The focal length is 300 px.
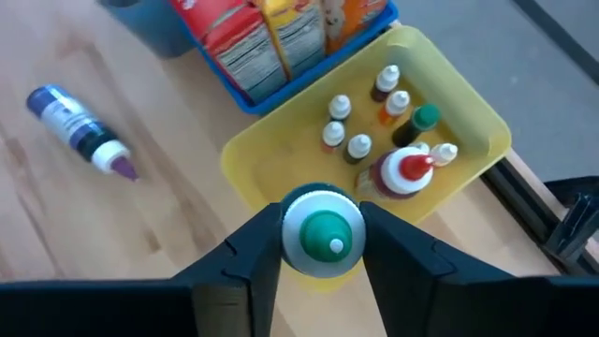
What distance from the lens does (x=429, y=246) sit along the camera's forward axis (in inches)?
2.80

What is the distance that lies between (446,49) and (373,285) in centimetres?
139.7

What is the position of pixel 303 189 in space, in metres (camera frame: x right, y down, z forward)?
(0.002, 0.007, 0.101)

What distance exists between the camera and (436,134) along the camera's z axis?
0.922 feet

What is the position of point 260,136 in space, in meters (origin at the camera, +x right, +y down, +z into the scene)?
(-0.029, -0.025, 0.241)

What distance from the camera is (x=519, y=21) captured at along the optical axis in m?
1.262

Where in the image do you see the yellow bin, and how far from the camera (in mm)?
[468, 140], 256 mm

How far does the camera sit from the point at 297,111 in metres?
0.246

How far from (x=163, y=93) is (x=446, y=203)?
0.954ft

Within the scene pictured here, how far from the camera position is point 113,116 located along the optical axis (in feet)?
0.974

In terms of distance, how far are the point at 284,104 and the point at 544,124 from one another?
53.62 inches

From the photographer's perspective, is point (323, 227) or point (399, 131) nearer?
point (323, 227)

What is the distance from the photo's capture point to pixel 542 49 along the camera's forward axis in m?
1.236

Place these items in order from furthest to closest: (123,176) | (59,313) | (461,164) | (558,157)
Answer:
(558,157) → (123,176) → (461,164) → (59,313)

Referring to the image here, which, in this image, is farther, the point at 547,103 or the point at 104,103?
the point at 547,103

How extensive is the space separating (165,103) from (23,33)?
0.175 meters

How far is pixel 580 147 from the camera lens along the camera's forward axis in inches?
45.22

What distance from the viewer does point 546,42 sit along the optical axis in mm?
1242
